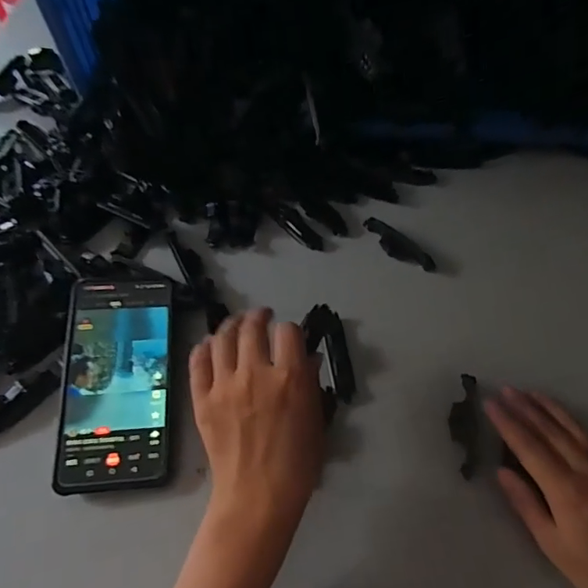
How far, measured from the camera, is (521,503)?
307mm

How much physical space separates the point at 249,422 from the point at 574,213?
41.0 centimetres

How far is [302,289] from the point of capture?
1.481 feet

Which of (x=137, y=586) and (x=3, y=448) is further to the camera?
(x=3, y=448)

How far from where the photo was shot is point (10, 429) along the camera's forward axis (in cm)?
39.1

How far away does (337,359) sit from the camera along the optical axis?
0.400 m

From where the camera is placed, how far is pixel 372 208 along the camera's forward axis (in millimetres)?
492

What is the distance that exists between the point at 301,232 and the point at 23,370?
26.9cm

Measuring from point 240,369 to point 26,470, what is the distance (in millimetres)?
208

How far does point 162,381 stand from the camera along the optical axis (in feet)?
1.264

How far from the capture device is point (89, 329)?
40.0cm

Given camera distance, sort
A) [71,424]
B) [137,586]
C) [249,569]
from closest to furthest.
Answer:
[249,569] → [137,586] → [71,424]

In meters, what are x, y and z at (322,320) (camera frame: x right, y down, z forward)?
(0.024, 0.022, 0.363)

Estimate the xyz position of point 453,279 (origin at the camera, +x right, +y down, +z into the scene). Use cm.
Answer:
(15.4, -1.2, 44.5)

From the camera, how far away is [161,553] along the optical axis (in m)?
0.334

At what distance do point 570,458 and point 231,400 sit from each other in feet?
0.742

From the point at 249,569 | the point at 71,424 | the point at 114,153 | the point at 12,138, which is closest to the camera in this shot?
the point at 249,569

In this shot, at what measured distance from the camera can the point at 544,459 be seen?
0.985 ft

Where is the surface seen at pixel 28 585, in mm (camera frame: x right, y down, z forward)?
(-176, 197, 329)

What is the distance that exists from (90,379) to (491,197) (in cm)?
42.7

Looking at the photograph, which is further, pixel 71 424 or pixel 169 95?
pixel 169 95

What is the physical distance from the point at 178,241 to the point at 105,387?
16.2 cm

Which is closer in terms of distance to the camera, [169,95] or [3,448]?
[3,448]
